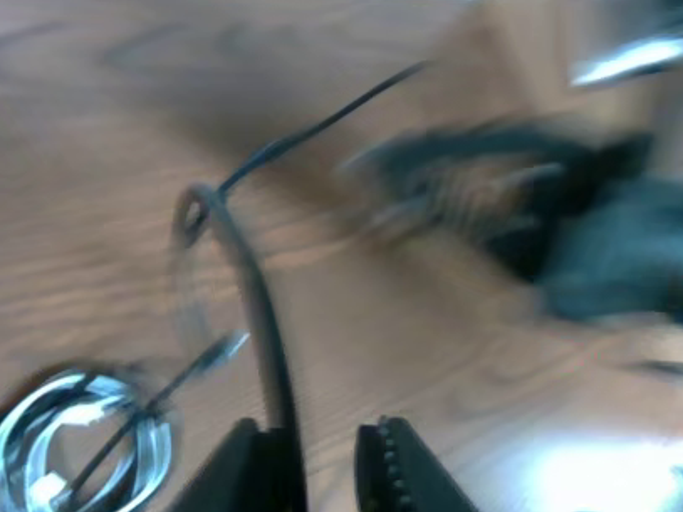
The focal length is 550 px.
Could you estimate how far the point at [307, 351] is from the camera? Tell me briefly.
Somewhere near 51.3 cm.

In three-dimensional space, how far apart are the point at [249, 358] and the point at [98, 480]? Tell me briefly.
approx 15.2 cm

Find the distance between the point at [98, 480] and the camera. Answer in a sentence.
Its depth is about 37.9 cm.

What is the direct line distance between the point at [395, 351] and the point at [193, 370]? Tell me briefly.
Straight line: 21.9 cm.

